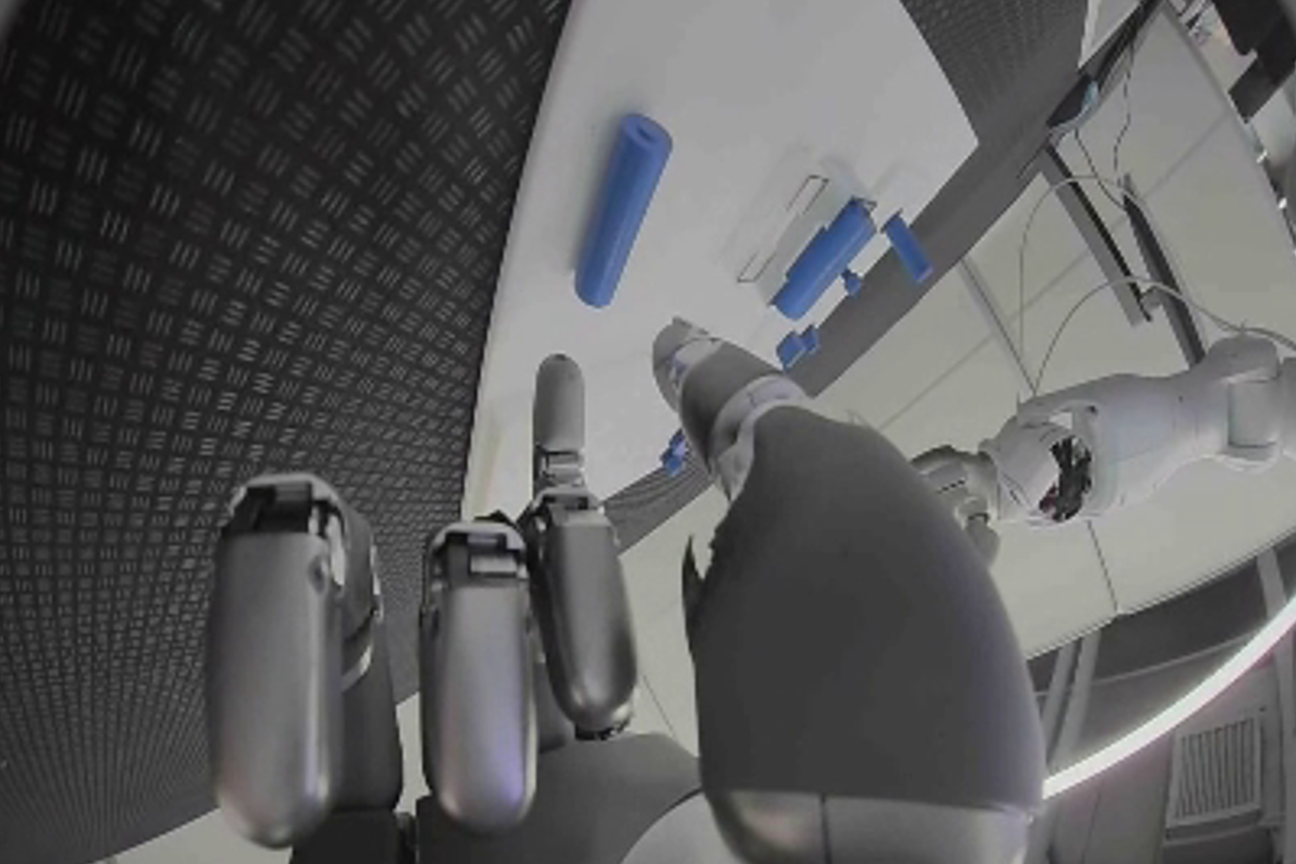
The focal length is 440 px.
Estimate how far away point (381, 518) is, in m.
0.18
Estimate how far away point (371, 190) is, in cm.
7.8
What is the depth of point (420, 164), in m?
0.08
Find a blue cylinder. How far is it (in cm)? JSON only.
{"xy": [638, 154], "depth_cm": 9.5}
